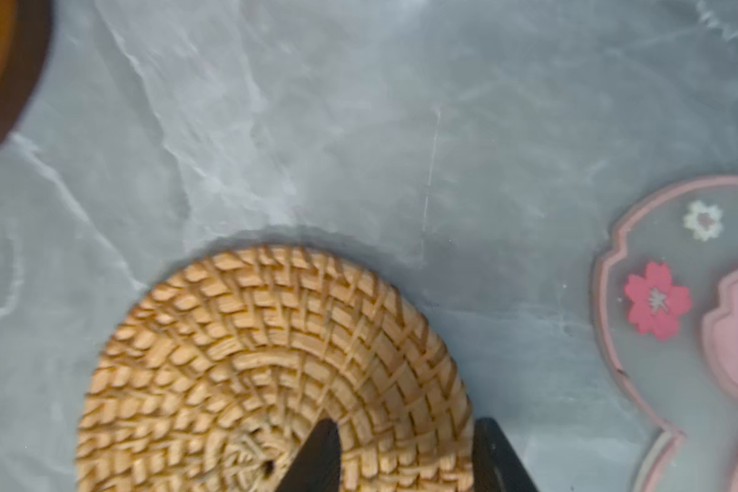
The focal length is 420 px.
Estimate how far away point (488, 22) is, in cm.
11.4
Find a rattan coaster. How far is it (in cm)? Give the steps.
Pixel: (273, 339)
Endpoints: (83, 415), (470, 415)
Size in pixels = 470 - 83 = 387 px
Actual size ~ 10.6 cm
Distance = focal length * actual size / size in pixels = 420 * 10.6 / 387 = 11.5 cm
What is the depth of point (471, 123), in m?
0.114
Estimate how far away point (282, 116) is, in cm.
11.7
